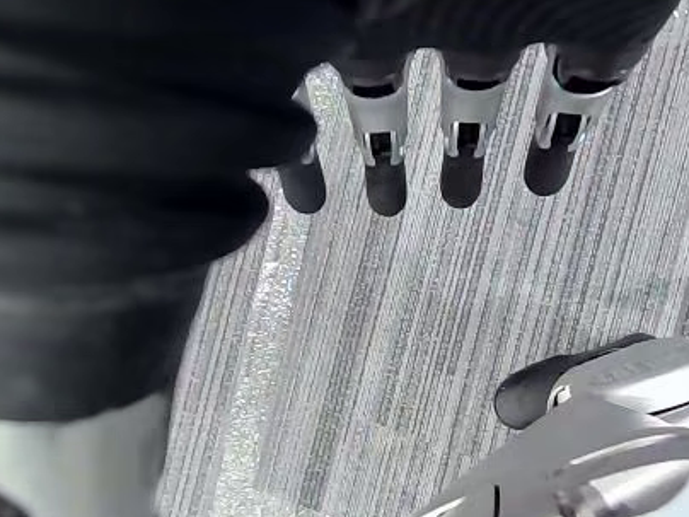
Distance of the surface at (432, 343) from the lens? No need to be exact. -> approx. 58 centimeters
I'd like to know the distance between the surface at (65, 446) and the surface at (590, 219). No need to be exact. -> approx. 57 centimeters
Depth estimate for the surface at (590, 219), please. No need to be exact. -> approx. 55 centimeters
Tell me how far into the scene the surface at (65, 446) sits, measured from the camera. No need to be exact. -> approx. 6 centimeters
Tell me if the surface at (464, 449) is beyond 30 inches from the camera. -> no
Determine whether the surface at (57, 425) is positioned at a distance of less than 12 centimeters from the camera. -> yes
